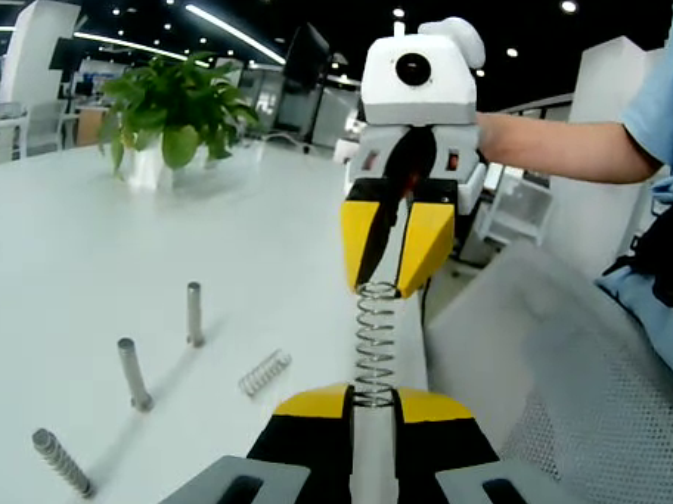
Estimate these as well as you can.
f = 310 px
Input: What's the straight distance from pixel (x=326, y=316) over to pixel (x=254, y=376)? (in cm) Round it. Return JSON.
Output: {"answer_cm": 13}
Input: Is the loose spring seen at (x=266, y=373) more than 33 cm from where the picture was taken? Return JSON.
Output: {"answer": false}
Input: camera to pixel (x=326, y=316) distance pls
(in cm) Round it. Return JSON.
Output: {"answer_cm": 34}
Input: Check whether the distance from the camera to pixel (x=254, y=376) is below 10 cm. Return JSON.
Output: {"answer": false}
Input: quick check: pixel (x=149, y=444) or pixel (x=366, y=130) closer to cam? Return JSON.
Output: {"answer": "pixel (x=149, y=444)"}
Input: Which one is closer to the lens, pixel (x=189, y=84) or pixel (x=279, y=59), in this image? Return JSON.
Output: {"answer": "pixel (x=189, y=84)"}
